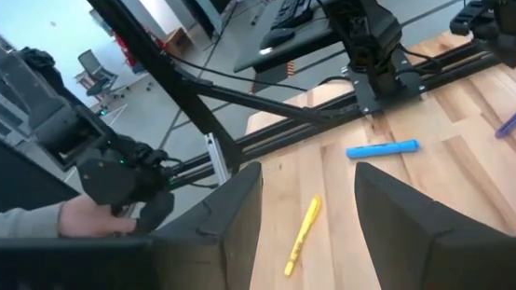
**how much distance between gripper fingers and the blue marker located at (410, 145)
(in centimeters) A rough figure will do. Format: JSON**
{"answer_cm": 42}

